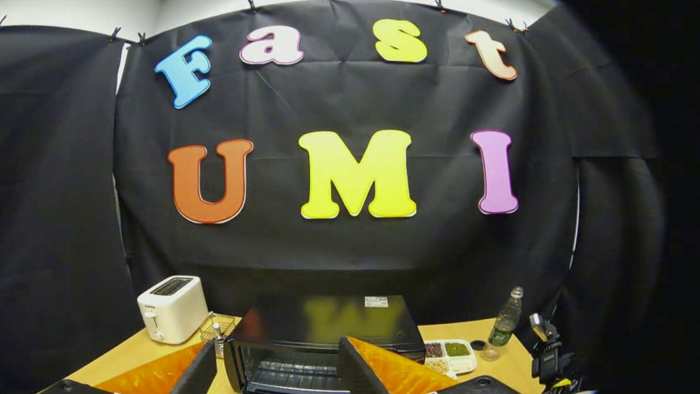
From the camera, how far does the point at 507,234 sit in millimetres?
830

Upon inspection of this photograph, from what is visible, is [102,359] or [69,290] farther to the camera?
[69,290]

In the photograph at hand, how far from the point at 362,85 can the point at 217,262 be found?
83.7 cm

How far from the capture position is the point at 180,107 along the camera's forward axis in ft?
2.595

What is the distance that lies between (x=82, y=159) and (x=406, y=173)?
1.150 m

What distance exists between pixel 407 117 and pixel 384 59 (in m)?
0.256

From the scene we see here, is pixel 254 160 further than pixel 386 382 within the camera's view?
Yes

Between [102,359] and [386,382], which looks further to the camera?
[102,359]

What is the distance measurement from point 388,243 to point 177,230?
2.358 ft

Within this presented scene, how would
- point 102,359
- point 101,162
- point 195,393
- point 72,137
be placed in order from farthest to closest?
1. point 101,162
2. point 72,137
3. point 102,359
4. point 195,393

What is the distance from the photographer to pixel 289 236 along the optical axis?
801mm

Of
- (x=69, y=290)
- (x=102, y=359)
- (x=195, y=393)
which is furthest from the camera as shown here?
(x=69, y=290)

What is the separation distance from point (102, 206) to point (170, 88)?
596 mm

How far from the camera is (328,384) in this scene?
1.359 ft

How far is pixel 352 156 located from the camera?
82.6 centimetres

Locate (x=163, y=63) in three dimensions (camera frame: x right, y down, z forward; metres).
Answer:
(-0.703, -0.682, 0.779)

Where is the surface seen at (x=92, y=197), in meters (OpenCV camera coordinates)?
(-0.914, -0.041, 0.631)

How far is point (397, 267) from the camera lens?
2.644 ft

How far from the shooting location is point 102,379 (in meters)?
0.257

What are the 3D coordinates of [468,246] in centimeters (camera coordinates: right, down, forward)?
(40.8, 17.0, 82.0)

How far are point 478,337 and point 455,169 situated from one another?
0.581 m

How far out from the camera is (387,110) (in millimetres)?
832

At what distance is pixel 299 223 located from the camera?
0.806 meters
